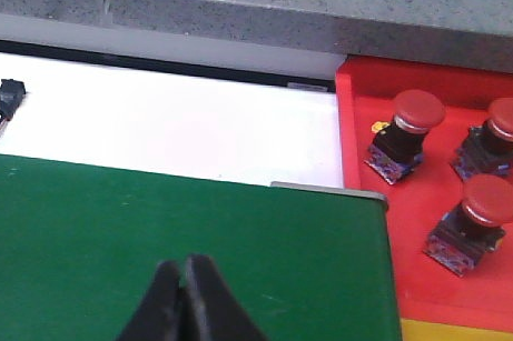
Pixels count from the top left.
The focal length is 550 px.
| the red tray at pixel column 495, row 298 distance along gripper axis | 0.237 meters |
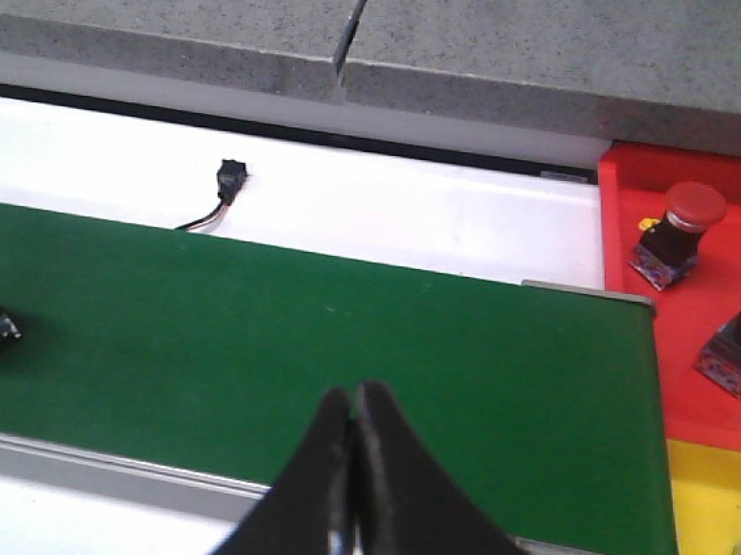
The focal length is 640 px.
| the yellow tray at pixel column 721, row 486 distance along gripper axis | 0.212 meters |
